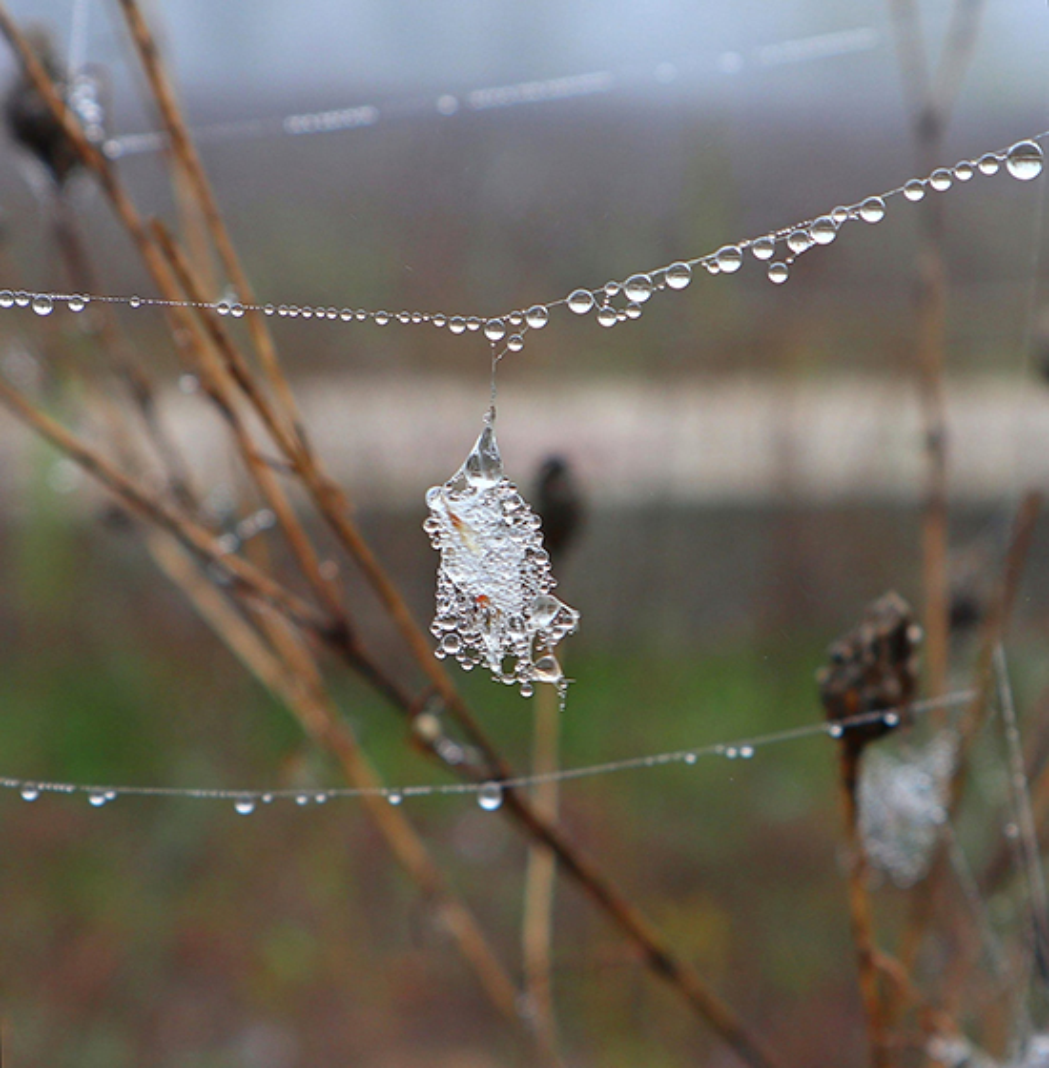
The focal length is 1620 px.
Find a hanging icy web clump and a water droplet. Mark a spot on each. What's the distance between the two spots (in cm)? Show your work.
Hanging icy web clump: at (494, 575), depth ≈ 17.6 cm
Water droplet: at (483, 462), depth ≈ 17.2 cm
Gap in the image plane ≈ 1.2 cm
Depth gap = 17.6 − 17.2 = 0.4 cm
Straight-line distance = √(gap in the image plane² + depth gap²) = √(1.2² + 0.4²) = 1.3 cm
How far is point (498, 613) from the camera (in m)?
0.178
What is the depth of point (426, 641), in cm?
18.0
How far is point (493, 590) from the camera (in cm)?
17.7
